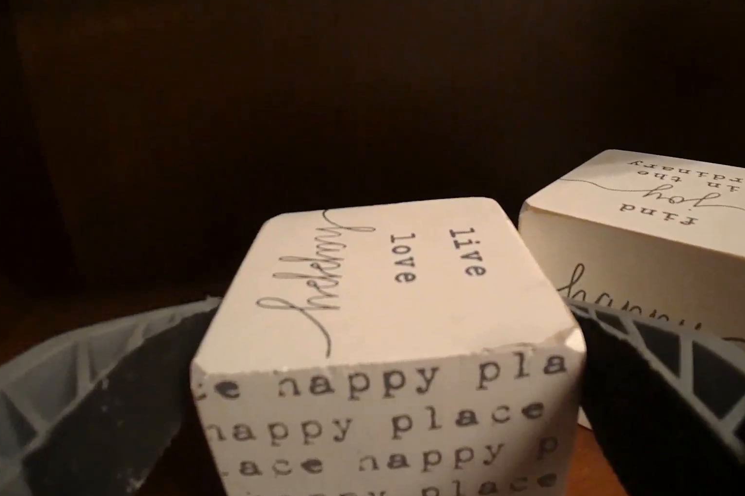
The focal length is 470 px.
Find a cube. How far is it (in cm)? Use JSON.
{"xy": [386, 370], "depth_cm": 8.1}
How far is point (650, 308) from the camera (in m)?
0.12
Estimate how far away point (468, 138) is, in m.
0.32
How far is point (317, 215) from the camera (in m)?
0.14
